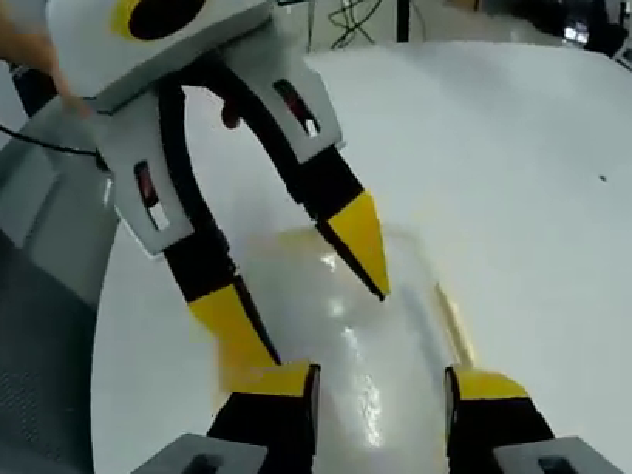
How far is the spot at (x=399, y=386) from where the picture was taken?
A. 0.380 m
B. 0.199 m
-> B
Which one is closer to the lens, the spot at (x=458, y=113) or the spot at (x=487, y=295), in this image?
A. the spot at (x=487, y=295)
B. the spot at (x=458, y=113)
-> A
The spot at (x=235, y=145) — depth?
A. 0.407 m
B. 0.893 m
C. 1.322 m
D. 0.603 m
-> A
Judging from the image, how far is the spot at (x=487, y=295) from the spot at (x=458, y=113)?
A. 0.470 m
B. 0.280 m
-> B
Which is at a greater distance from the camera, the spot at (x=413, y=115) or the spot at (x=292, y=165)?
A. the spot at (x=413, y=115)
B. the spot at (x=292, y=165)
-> A
